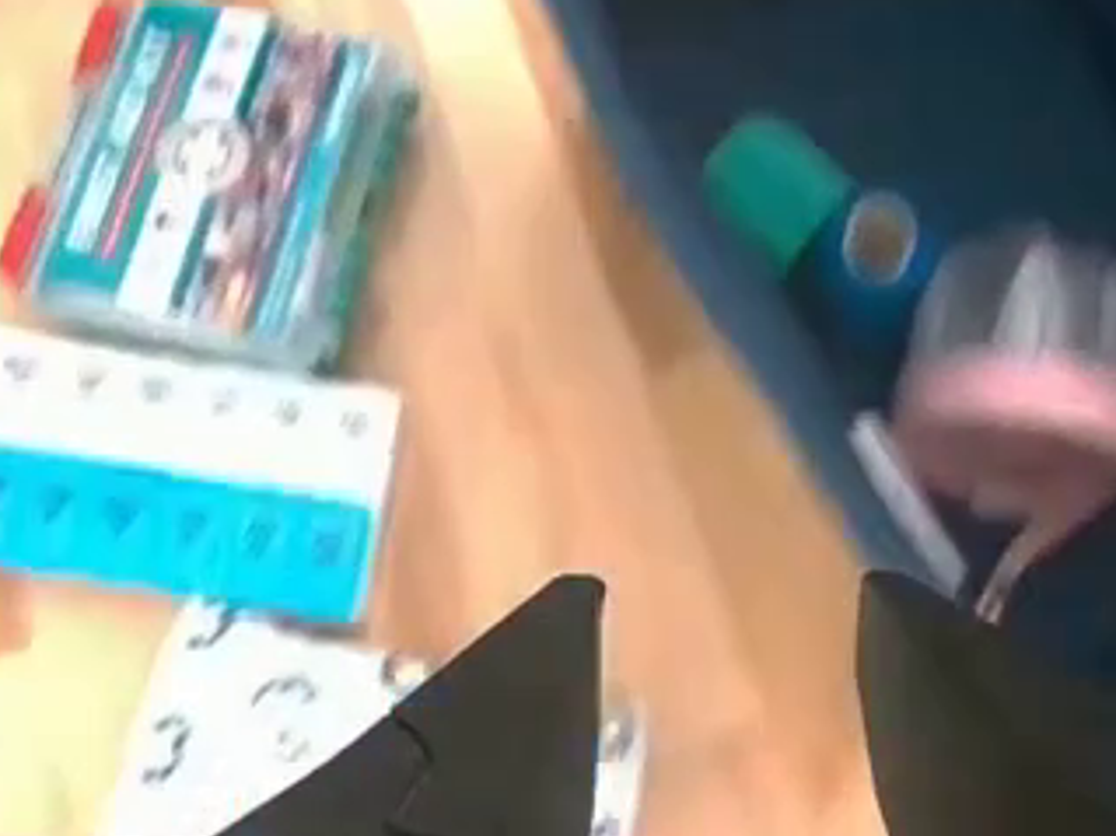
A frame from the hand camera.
the teal roll real width ... 59 mm
farther object (the teal roll | the pink round disc) ... the teal roll
